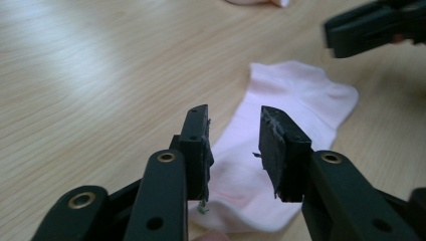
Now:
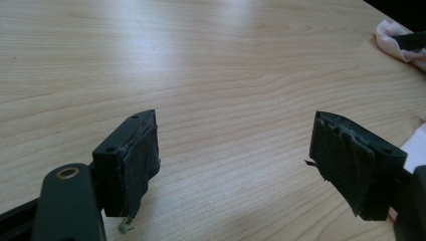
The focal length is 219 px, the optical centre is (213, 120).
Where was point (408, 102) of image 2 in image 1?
[254, 50]
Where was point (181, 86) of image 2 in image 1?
out of view
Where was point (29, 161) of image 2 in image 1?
out of view
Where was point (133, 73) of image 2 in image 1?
out of view
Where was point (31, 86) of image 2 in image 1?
out of view
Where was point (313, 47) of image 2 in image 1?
[149, 27]
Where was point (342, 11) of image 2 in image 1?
out of view
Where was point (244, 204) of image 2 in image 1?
out of view
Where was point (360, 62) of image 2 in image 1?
[206, 23]
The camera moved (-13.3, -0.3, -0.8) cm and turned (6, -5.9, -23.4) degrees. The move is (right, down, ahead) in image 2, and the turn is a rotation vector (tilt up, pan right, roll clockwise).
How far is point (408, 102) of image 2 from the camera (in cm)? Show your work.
Match in image 1: (254, 50)
Lens distortion: small
With the camera's turn undone = (254, 50) rotated by (-6, 5.9, 23.4) degrees = (296, 99)
Shift in x = 296 - 408 = -112 px
Pixels from centre = 296 - 213 = 83 px
Depth = (focal length * move right - pixels from centre * move ahead) / shift = (219 * (-13.3) - 83 * (-0.8)) / (-112) = (-2912.7 - (-66.4)) / (-112) = -2846.3 / (-112) = 25.4 cm
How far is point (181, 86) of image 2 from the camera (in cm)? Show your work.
Match in image 1: out of view, so can't triangulate
Depth by eye ~ 16.4 cm
